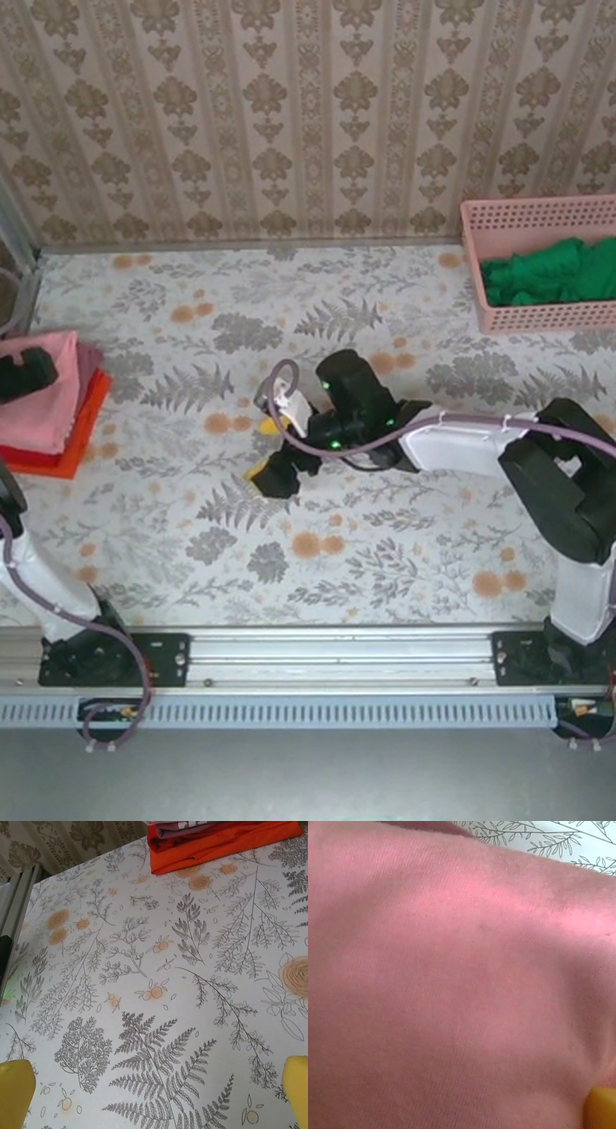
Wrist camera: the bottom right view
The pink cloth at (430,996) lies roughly 3.4 cm from the fingertips.
